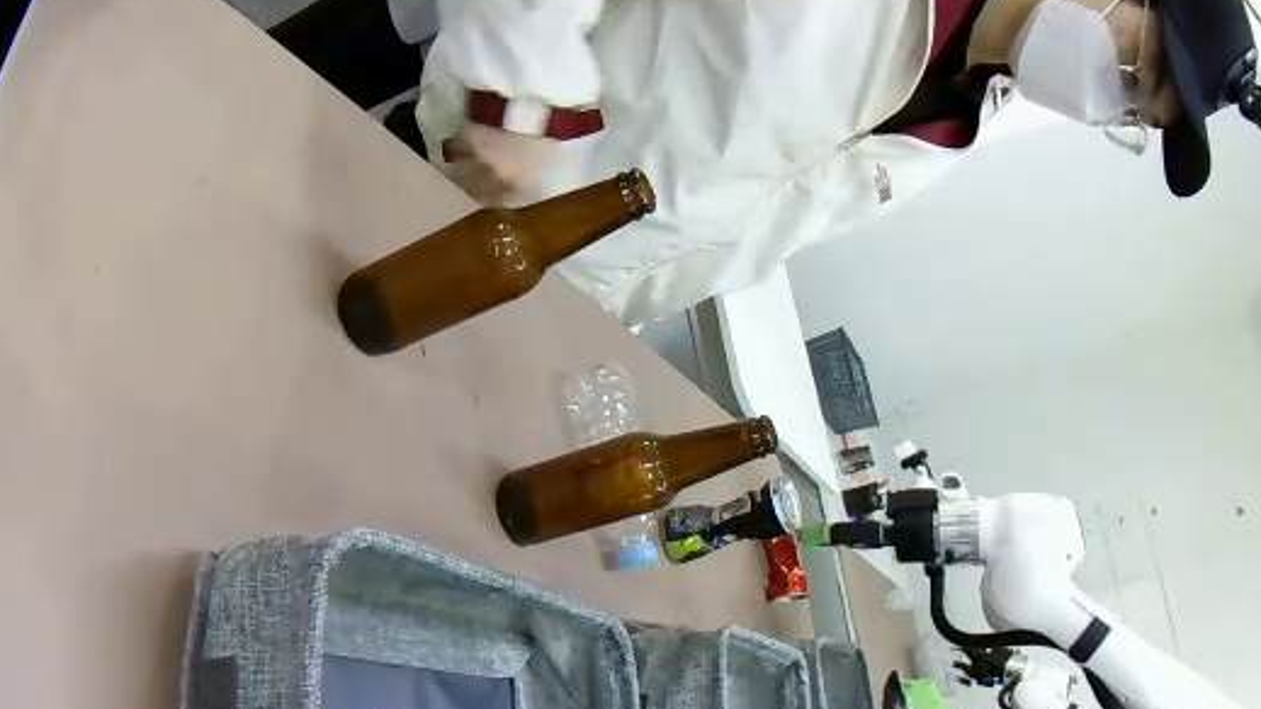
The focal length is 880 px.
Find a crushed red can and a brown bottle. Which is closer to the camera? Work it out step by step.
Crushed red can: pixel (783, 564), depth ≈ 113.1 cm
Brown bottle: pixel (492, 256), depth ≈ 45.0 cm
Depths: 45.0 < 113.1
Answer: brown bottle
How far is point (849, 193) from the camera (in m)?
0.825
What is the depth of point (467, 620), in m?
0.498
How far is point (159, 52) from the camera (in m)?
0.393
